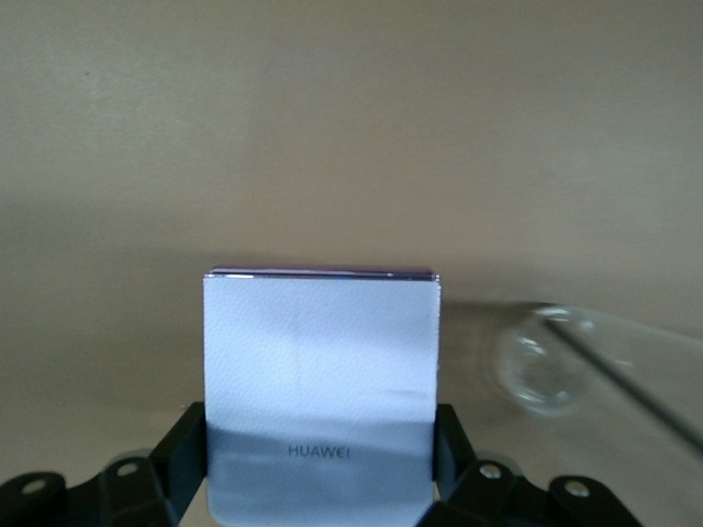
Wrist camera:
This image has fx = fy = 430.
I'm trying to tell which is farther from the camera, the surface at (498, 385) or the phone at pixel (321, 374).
surface at (498, 385)

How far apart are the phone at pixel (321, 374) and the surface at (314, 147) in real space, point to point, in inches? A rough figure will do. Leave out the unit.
5

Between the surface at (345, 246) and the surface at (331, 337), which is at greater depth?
surface at (345, 246)

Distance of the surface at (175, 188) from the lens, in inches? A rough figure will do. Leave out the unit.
8

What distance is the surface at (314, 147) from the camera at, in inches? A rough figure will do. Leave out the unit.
8

